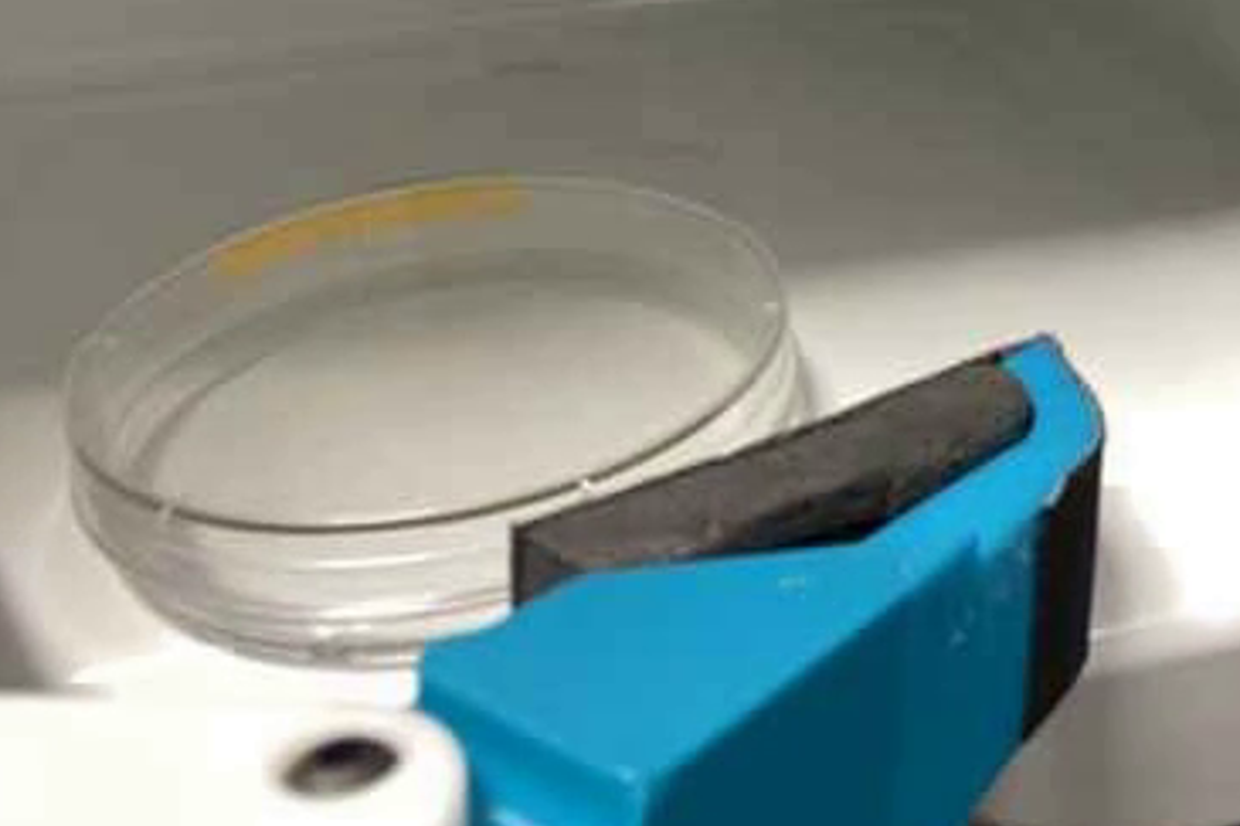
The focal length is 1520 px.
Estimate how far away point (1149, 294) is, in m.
0.268
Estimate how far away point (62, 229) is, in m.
0.314
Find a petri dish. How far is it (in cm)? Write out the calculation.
Location: (321, 423)
Edge pixels: (104, 546), (762, 246)
Size in pixels = √((762 - 104)² + (546 - 246)²) = 723 px
True size ≈ 9.7 cm
Depth = focal length × true size / size in pixels = 1520 × 9.7 / 723 = 20.4 cm
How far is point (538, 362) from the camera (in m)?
0.239
